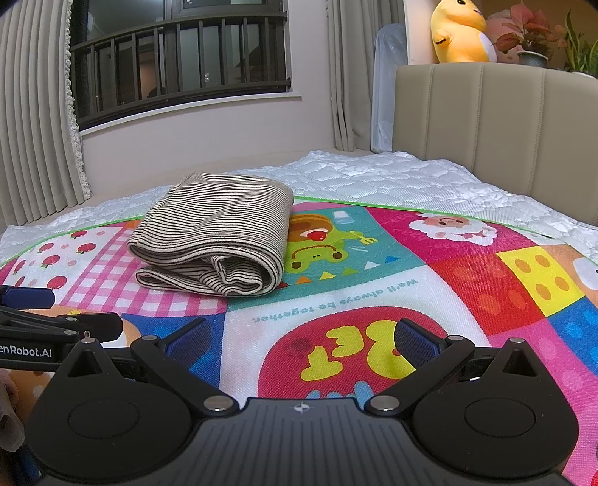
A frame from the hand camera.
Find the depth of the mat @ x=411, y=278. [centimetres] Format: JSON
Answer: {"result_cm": 22.8}
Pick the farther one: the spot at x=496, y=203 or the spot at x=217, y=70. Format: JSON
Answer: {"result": "spot at x=217, y=70"}
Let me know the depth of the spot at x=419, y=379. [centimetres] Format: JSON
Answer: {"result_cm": 6.2}
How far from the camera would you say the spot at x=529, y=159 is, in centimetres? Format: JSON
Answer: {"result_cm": 45.2}
